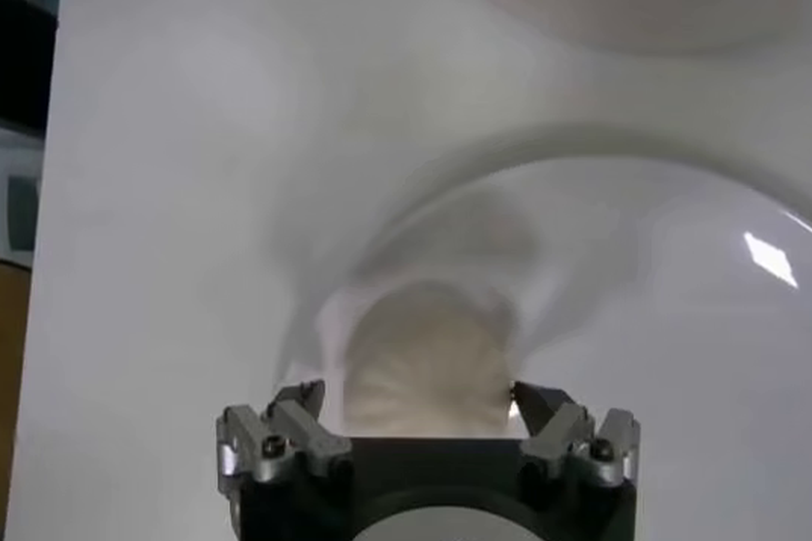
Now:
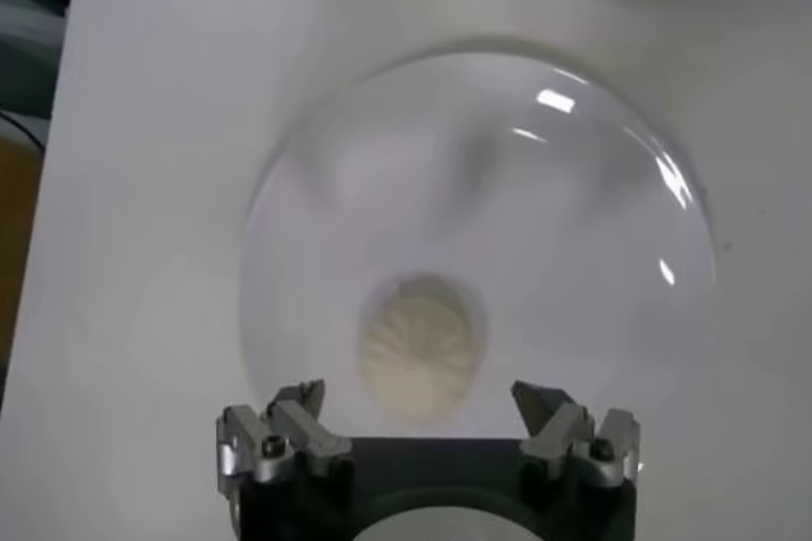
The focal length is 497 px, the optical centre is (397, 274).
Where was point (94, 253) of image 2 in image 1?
[90, 471]
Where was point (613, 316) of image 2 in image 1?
[795, 478]
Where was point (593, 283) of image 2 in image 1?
[756, 433]
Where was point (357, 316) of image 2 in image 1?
hidden
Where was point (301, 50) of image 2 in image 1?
[317, 182]
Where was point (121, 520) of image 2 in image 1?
out of view
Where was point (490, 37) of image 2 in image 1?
[554, 127]
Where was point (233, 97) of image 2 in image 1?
[240, 253]
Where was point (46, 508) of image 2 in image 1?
out of view
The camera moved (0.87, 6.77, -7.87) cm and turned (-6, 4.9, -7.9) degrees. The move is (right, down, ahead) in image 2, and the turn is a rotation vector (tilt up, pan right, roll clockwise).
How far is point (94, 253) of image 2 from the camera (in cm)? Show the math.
Match in image 1: (90, 471)
Lens distortion: small
Without the rotation = (90, 471) rotated by (6, -4.9, 7.9) degrees = (17, 375)
Parallax in y = 375 - 253 = 122 px
Pixels from centre = 375 - 274 = 101 px
Depth = (focal length * move down - pixels from centre * move ahead) / parallax = (497 * 6.77 - 101 * (-7.87)) / 122 = (3364.69 - (-794.87)) / 122 = 4159.56 / 122 = 34.1 cm
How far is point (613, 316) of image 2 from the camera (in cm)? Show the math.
Match in image 1: (795, 478)
Lens distortion: small
Without the rotation = (795, 478) rotated by (6, -4.9, 7.9) degrees = (691, 454)
Parallax in y = 454 - 316 = 138 px
Pixels from centre = 454 - 274 = 180 px
Depth = (focal length * move down - pixels from centre * move ahead) / parallax = (497 * 6.77 - 180 * (-7.87)) / 138 = (3364.69 - (-1416.6)) / 138 = 4781.29 / 138 = 34.6 cm
